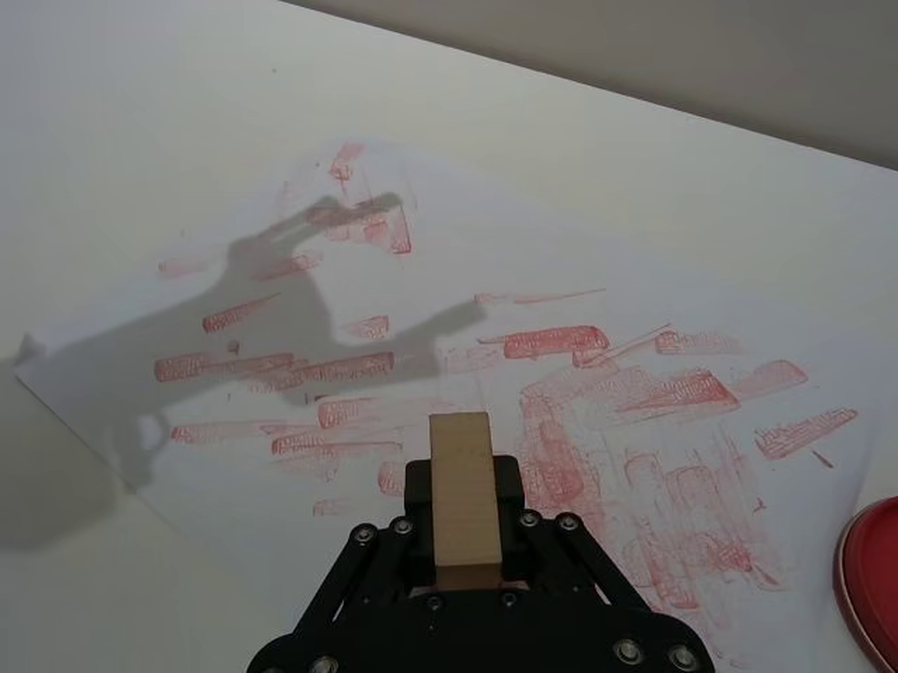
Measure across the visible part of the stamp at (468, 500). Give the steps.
True size ≈ 1.7 cm
Opposite edges: (433, 502), (496, 499)
Size in the image = sqrt((496 - 433)^2 + (502 - 499)^2) = 63 px
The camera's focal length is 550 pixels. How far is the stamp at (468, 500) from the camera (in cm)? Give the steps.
Depth = focal length * true size / size in the image = 550 * 1.7 / 63 = 14.8 cm
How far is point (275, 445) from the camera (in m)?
0.246
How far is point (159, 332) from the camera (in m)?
0.278
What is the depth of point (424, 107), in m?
0.348
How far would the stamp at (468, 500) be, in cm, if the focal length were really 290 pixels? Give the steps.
Depth = focal length * true size / size in the image = 290 * 1.7 / 63 = 7.8 cm
